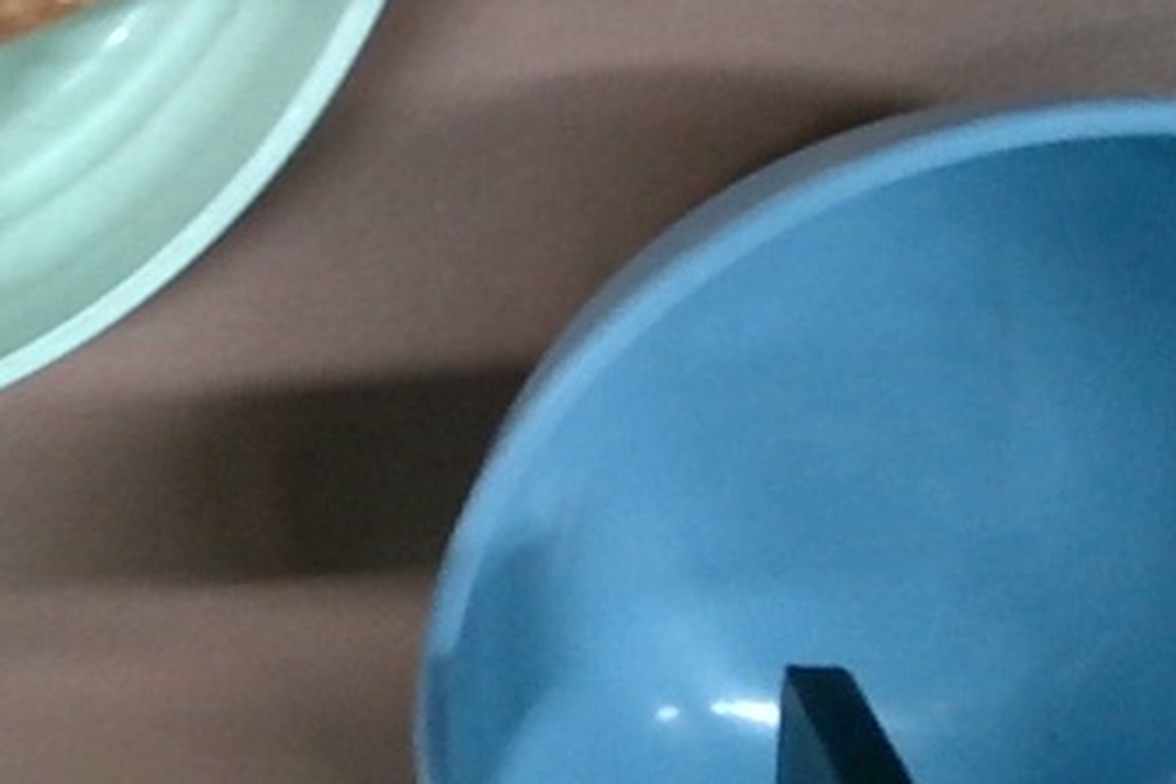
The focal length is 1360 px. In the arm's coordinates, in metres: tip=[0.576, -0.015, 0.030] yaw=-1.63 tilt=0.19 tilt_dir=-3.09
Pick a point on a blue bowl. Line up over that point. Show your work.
Blue bowl: at (1135, 435)
Spot straight below the gripper: (390, 579)
Gap right in the image ≈ 0.104 m
Gap up in the image ≈ 0.024 m
Image right, in the arm's axes = (cos(yaw), sin(yaw)) = (cos(-1.63), sin(-1.63)) = (-0.059, -0.998)
Image up, in the arm's axes = (-sin(yaw), cos(yaw)) = (0.998, -0.059)
Move = gap right × image right + gap up × image up = 0.104 × (-0.059, -0.998) + 0.024 × (0.998, -0.059) = (0.018, -0.105) m
New position = tip + move = (0.576, -0.015) + (0.018, -0.105) = (0.594, -0.120) m
Length of the move = √(0.018² + (-0.105)²) = 0.107 m
Already lined up (within 0.02 m)? 0.107 ≥ 0.02, so no
